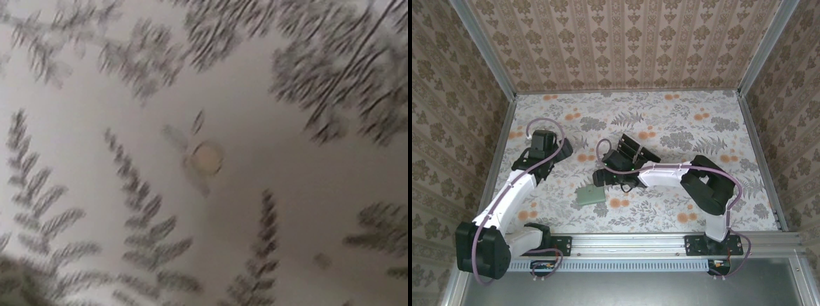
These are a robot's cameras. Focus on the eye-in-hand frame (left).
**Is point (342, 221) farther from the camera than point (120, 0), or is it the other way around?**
point (120, 0)

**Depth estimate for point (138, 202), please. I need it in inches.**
5.2

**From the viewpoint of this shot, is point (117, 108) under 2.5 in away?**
No

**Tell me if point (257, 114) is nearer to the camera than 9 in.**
Yes

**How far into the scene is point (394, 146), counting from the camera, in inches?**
4.3

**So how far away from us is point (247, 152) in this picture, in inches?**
4.8

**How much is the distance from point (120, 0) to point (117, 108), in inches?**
1.1

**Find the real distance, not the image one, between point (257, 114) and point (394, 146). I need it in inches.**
1.2

